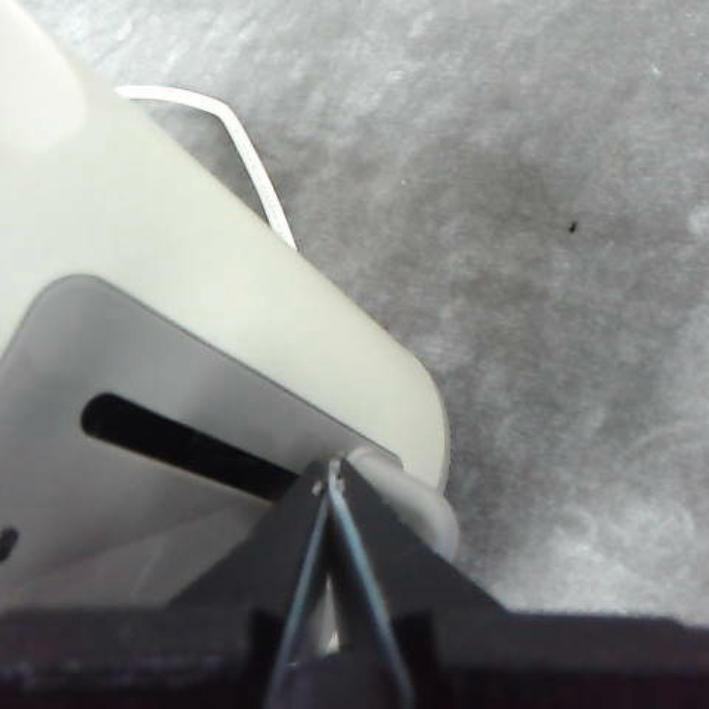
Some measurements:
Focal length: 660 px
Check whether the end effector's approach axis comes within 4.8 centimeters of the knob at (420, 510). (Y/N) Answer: Y.
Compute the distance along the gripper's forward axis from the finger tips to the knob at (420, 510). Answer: Approx. 2.1 centimeters.
